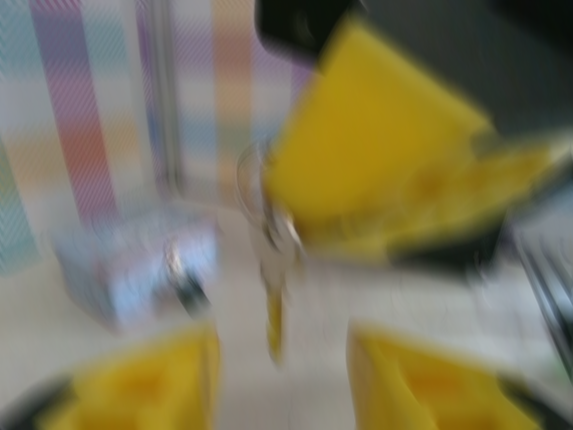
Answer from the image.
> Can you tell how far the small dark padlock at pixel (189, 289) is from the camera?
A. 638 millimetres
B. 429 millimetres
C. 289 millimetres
B
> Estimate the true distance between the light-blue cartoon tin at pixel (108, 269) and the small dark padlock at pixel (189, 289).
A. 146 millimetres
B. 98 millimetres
B
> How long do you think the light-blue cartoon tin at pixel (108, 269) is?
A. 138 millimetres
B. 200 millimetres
B
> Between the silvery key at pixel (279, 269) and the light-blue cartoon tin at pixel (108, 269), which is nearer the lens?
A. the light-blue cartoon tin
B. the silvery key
B
